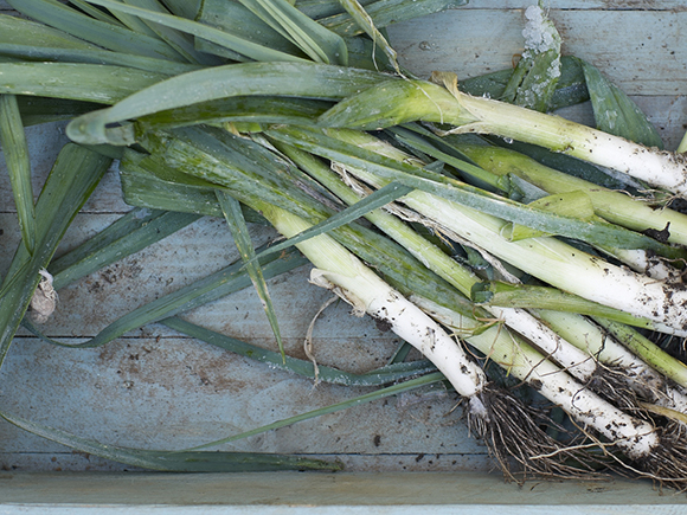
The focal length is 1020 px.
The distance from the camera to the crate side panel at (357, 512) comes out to 59 cm.
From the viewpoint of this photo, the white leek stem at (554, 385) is 63 cm away.
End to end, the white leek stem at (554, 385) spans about 18 cm.
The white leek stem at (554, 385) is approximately 2 cm in width.
